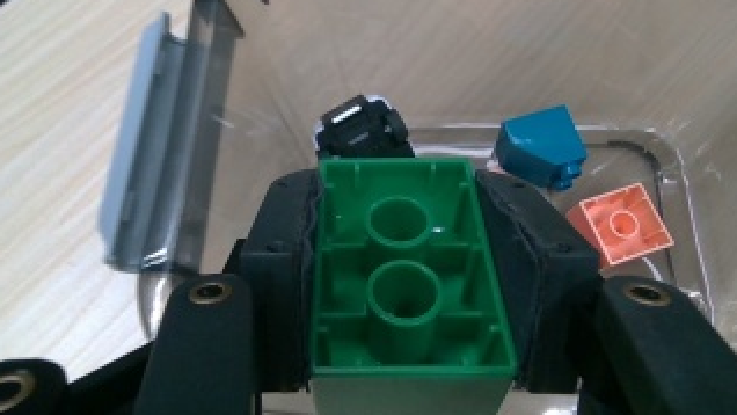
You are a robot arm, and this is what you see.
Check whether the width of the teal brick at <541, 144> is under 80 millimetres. yes
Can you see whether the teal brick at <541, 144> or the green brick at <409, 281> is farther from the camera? the teal brick
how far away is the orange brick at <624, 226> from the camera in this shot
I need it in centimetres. 23.0 centimetres
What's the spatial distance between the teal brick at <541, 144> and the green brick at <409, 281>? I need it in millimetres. 173 millimetres
